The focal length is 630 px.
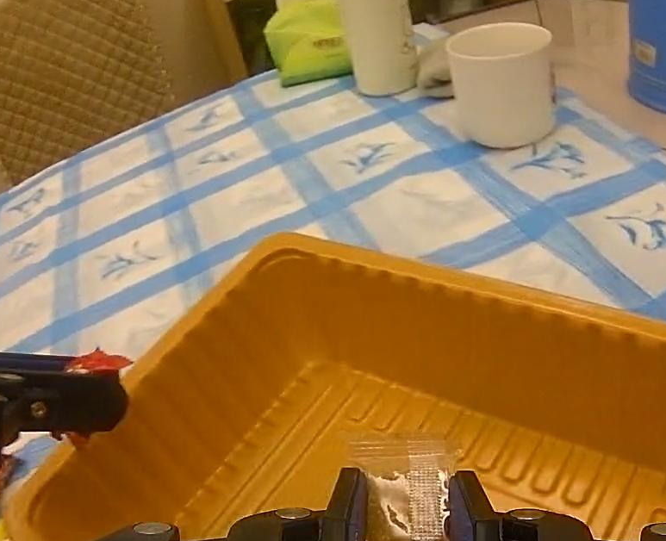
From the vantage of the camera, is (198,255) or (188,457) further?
(198,255)

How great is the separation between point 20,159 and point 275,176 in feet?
3.198

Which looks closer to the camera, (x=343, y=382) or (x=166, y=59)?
(x=343, y=382)

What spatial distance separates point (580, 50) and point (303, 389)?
19.81 inches

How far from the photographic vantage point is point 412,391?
1.070 feet

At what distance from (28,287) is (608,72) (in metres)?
0.586

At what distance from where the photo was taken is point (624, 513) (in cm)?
23.7

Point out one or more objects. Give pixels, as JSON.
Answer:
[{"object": "clear-wrapped snack", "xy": [408, 494]}]

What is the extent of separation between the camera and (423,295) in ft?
0.974

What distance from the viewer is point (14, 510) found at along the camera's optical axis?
0.249 m

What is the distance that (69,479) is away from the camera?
268 millimetres

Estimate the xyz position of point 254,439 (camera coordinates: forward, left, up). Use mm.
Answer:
(331, 42, -88)

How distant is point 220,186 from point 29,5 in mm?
932

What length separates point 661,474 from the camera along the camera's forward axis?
0.801ft

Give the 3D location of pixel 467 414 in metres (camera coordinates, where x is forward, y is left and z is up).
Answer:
(0.305, -0.065, -0.070)

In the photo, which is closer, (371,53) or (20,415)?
(20,415)

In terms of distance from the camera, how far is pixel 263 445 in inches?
12.81

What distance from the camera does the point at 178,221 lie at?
54.3 centimetres
